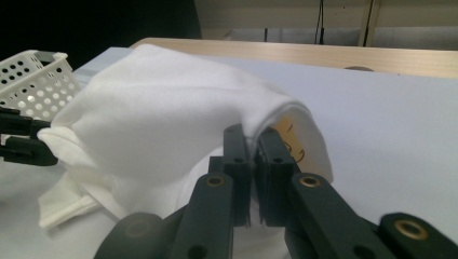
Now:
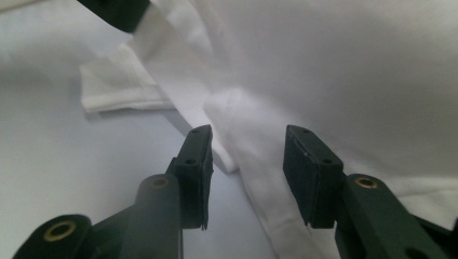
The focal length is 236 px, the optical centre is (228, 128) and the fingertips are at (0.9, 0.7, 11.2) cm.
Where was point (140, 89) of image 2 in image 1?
[79, 200]
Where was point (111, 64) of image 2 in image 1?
[59, 188]
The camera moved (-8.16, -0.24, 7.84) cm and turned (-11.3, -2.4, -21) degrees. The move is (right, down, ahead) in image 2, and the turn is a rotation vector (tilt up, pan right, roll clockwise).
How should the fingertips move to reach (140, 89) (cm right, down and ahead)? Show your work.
Match in image 1: (79, 200)
Lens distortion: small
Without the rotation = (79, 200) rotated by (11.3, 2.4, 21) degrees = (88, 98)
Shift in x = 88 - 140 = -52 px
Pixels from centre = 88 - 228 = -140 px
Depth = (focal length * move right - pixels from centre * move ahead) / shift = (236 * (-8.16) - (-140) * 7.84) / (-52) = (-1925.76 - (-1097.6)) / (-52) = -828.16 / (-52) = 15.9 cm
Right of the camera = (x - centre x) * depth / focal length = (140 - 228) * 15.9 / 236 = -5.9 cm
Down from the camera = (y - centre y) * depth / focal length = (89 - 128) * 15.9 / 236 = -2.6 cm
Offset = (right, down, depth) - fingertips = (-5.9, -2.6, 15.9) - (0.9, 0.7, 11.2) = (-6.8, -3.3, 4.7) cm
Between the fingers? no
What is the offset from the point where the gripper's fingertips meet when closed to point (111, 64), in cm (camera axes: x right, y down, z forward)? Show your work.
Match in image 1: (59, 188)
Lens distortion: small
Without the rotation = (59, 188) rotated by (11.3, 2.4, 21) degrees = (73, 80)
Shift in x = 73 - 111 = -38 px
Pixels from centre = 73 - 228 = -155 px
Depth = (focal length * move right - pixels from centre * move ahead) / shift = (236 * (-8.16) - (-155) * 7.84) / (-38) = (-1925.76 - (-1215.2)) / (-38) = -710.56 / (-38) = 18.7 cm
Right of the camera = (x - centre x) * depth / focal length = (111 - 228) * 18.7 / 236 = -9.3 cm
Down from the camera = (y - centre y) * depth / focal length = (64 - 128) * 18.7 / 236 = -5.1 cm
Offset = (right, down, depth) - fingertips = (-9.3, -5.1, 18.7) - (0.9, 0.7, 11.2) = (-10.2, -5.8, 7.5) cm
Between the fingers? no
